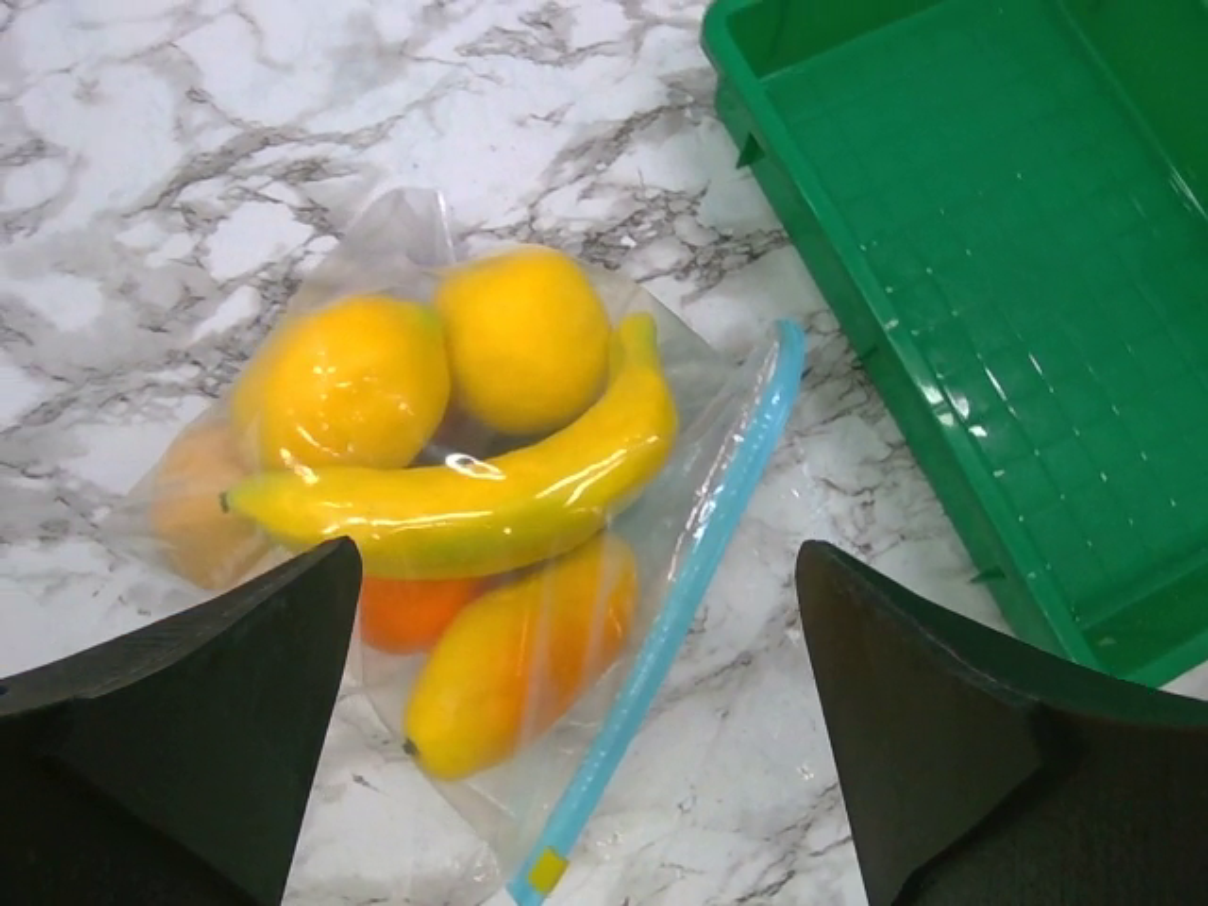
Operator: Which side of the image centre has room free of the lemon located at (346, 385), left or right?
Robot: right
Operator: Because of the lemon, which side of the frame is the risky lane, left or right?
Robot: left
